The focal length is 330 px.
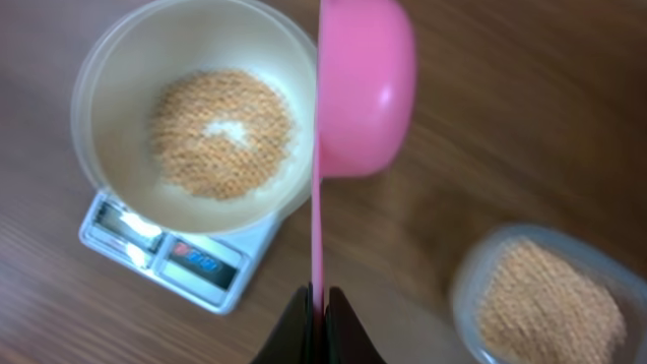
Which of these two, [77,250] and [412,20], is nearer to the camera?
[77,250]

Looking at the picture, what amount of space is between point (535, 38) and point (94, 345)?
538 millimetres

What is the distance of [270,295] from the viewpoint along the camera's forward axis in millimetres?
315

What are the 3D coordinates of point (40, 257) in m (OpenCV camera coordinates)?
(-0.268, 0.072, 0.305)

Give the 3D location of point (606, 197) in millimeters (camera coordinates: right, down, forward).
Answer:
(293, 16, 342)

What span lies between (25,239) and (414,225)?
373mm

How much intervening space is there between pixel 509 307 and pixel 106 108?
0.36 meters

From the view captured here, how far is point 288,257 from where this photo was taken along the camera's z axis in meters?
0.32

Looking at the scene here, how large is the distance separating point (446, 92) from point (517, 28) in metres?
0.11

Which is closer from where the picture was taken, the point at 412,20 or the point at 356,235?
the point at 356,235

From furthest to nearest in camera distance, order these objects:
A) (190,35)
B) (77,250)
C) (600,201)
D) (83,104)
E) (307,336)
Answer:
1. (600,201)
2. (77,250)
3. (190,35)
4. (83,104)
5. (307,336)

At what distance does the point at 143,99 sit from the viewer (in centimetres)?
26.4

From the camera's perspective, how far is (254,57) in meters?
0.27

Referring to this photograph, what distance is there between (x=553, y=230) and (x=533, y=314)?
0.09 meters

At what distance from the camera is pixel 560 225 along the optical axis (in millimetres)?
336

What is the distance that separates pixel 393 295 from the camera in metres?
0.32

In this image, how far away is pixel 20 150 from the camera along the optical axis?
0.31 metres

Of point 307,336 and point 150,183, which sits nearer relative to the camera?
point 307,336

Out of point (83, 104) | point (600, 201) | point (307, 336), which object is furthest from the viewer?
point (600, 201)

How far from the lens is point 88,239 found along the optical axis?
0.29m

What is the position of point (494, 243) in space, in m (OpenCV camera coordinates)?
(0.135, 0.049, 0.261)

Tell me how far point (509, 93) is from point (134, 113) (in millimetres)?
358

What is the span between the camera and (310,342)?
2.72 inches
